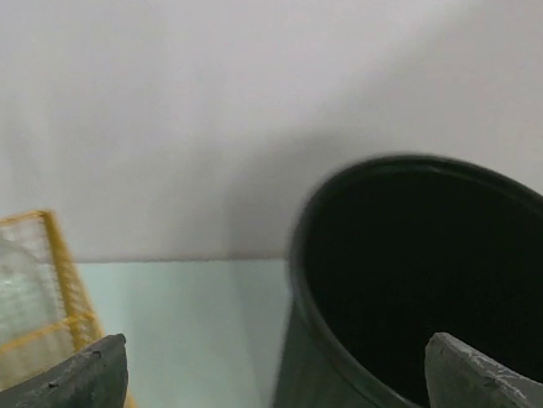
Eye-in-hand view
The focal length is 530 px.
Operator: What is the depth gap between the gripper fingertips and the bottle seen at (x=3, y=303), along the approach direction only?
Robot: 11.7 centimeters forward.
Operator: Tell me the sideways distance I'd have to cover to line up with the bottle seen at (x=3, y=303).
Robot: It's 16.9 centimeters to the left.
